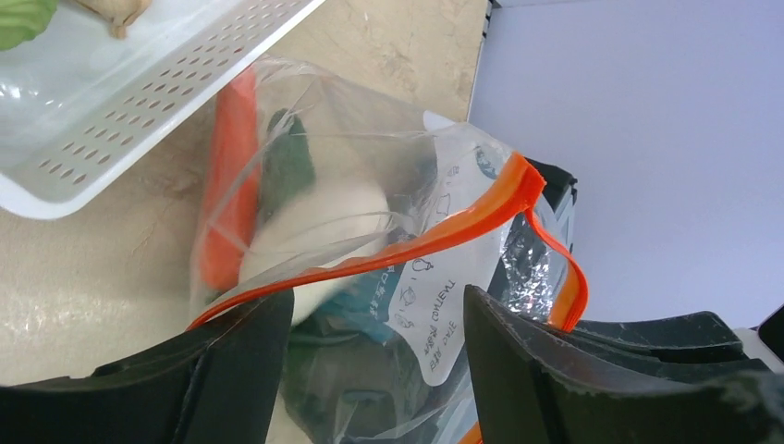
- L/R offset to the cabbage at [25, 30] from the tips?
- left by 0.159 m
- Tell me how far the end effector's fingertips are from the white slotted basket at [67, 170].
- 0.186 m
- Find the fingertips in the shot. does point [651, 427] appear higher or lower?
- lower
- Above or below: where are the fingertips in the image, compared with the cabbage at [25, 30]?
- below
